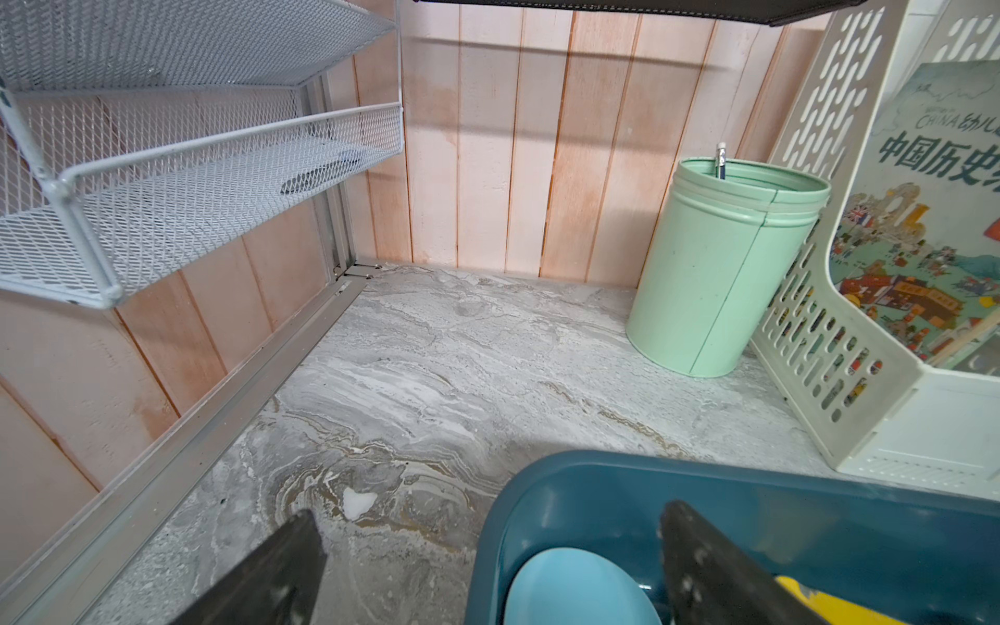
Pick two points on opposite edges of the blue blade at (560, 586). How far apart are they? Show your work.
Actual size: about 6.0 cm
Endpoints: (510, 586), (639, 586)
Size in the image = 639 - 510 = 129 px
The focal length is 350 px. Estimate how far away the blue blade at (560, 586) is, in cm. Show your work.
Depth = focal length * actual size / size in the image = 350 * 6.0 / 129 = 16.3 cm
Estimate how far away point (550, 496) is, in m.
0.16
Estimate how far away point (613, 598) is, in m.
0.15
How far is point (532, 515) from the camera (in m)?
0.16
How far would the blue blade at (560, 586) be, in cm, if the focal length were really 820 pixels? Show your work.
Depth = focal length * actual size / size in the image = 820 * 6.0 / 129 = 38.1 cm
